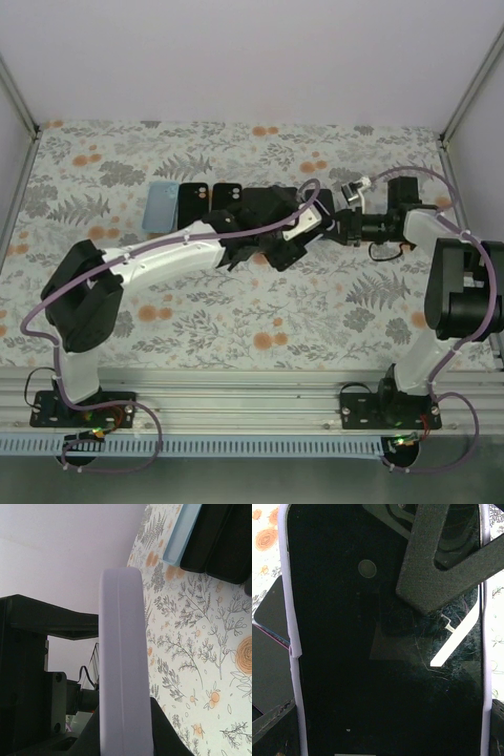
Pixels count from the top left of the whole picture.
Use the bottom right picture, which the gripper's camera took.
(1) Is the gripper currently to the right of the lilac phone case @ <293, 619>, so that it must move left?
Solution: Yes.
